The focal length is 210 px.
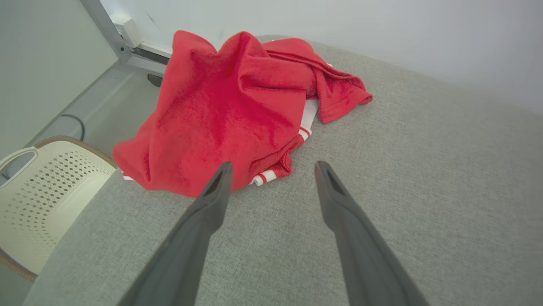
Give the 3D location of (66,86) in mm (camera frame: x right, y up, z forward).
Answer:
(-609, 223, 577)

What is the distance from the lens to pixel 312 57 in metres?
0.210

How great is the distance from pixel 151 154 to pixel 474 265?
269 millimetres

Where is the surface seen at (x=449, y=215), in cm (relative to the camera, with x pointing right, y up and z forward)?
(15.5, -4.7, 17.3)

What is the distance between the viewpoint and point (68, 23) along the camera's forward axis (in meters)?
0.524

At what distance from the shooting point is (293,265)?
15.9cm

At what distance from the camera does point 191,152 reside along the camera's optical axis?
17.0 centimetres

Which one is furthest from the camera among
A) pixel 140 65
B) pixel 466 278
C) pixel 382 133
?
pixel 140 65

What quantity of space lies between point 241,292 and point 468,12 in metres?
0.522

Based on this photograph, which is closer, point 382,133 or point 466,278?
point 466,278

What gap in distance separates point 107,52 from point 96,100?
175 mm

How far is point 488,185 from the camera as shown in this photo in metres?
0.187

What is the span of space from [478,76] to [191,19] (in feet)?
2.266

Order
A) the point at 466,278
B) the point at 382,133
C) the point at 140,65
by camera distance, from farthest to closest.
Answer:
the point at 140,65
the point at 382,133
the point at 466,278

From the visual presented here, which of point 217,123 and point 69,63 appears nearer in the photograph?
point 217,123

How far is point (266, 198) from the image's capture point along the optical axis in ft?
0.607

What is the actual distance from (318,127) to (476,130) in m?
0.181

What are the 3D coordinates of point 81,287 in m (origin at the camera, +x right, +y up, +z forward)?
(-0.160, -0.106, 0.161)

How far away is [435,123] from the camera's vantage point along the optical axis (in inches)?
8.90

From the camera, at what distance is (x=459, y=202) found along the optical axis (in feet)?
0.586

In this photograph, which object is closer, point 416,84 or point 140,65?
point 416,84

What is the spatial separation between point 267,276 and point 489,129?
0.293 meters

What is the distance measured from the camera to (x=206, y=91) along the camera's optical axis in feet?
0.556
